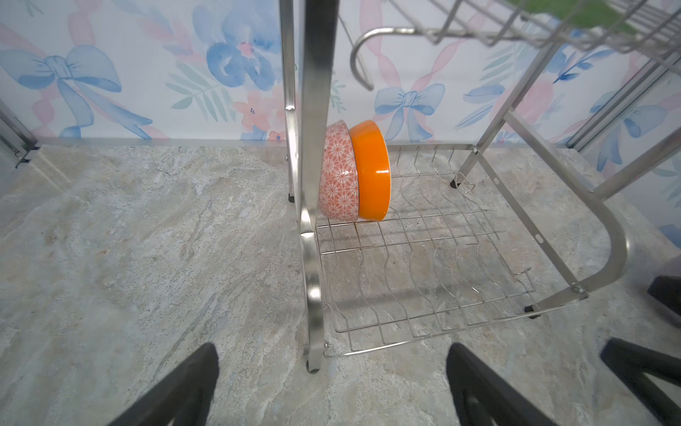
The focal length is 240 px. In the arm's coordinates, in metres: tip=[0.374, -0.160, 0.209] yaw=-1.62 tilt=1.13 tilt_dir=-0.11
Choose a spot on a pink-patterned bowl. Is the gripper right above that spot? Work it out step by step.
Pink-patterned bowl: at (339, 188)
Going straight down, the gripper lands at: (311, 396)
Offset right in the image ~ 0.017 m
Offset up in the image ~ 0.162 m
Image right, in the arm's axes = (cos(yaw), sin(yaw)) = (cos(-1.62), sin(-1.62)) = (-0.049, -0.999)
Image up, in the arm's axes = (-sin(yaw), cos(yaw)) = (0.999, -0.049)
Move = offset right * image right + offset up * image up = 0.017 * (-0.049, -0.999) + 0.162 * (0.999, -0.049) = (0.161, -0.025) m
New position = tip + move = (0.374, -0.160) + (0.161, -0.025) = (0.535, -0.185) m
Distance to move = sqrt(0.161**2 + (-0.025)**2) = 0.163 m
Lined up (within 0.02 m)? 0.163 >= 0.02, so no
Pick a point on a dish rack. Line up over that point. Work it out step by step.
Dish rack: at (412, 277)
Going straight down, the gripper lands at: (311, 396)
Offset right in the image ~ 0.139 m
Offset up in the image ~ 0.130 m
Image right, in the arm's axes = (cos(yaw), sin(yaw)) = (cos(-1.62), sin(-1.62)) = (-0.049, -0.999)
Image up, in the arm's axes = (-sin(yaw), cos(yaw)) = (0.999, -0.049)
Move = offset right * image right + offset up * image up = 0.139 * (-0.049, -0.999) + 0.130 * (0.999, -0.049) = (0.123, -0.145) m
New position = tip + move = (0.374, -0.160) + (0.123, -0.145) = (0.497, -0.305) m
Distance to move = sqrt(0.123**2 + (-0.145)**2) = 0.190 m
Lined up already (within 0.02 m)? 0.190 >= 0.02, so no
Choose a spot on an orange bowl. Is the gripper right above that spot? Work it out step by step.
Orange bowl: at (370, 148)
Going straight down, the gripper lands at: (311, 396)
Offset right in the image ~ 0.046 m
Offset up in the image ~ 0.195 m
Image right, in the arm's axes = (cos(yaw), sin(yaw)) = (cos(-1.62), sin(-1.62)) = (-0.049, -0.999)
Image up, in the arm's axes = (-sin(yaw), cos(yaw)) = (0.999, -0.049)
Move = offset right * image right + offset up * image up = 0.046 * (-0.049, -0.999) + 0.195 * (0.999, -0.049) = (0.193, -0.056) m
New position = tip + move = (0.374, -0.160) + (0.193, -0.056) = (0.567, -0.216) m
Distance to move = sqrt(0.193**2 + (-0.056)**2) = 0.201 m
Lined up (within 0.02 m)? 0.201 >= 0.02, so no
